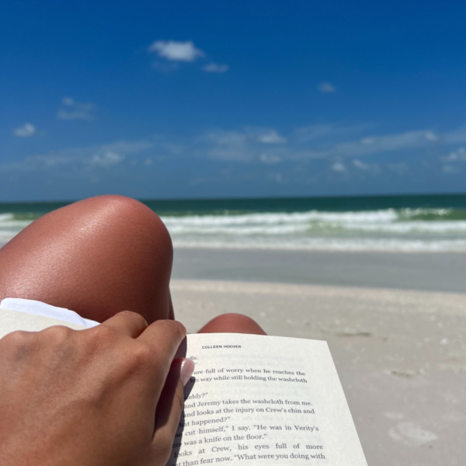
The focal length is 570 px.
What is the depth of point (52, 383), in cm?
29.2
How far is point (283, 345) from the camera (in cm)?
39.4
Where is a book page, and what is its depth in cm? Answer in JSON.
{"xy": [264, 405], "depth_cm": 35.1}
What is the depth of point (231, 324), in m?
0.48
